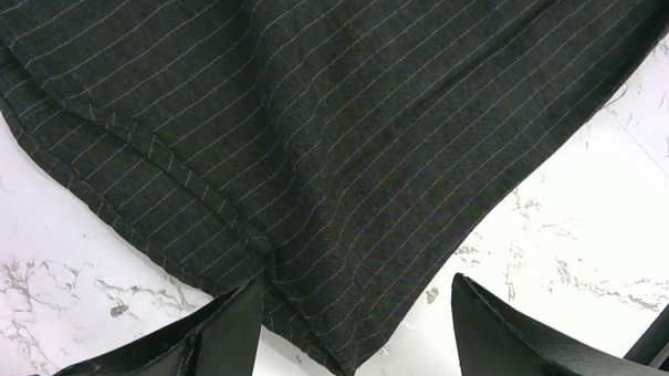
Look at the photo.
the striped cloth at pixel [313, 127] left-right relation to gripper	left
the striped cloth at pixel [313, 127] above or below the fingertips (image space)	above
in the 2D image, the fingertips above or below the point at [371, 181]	below
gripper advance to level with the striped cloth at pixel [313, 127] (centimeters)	10.4
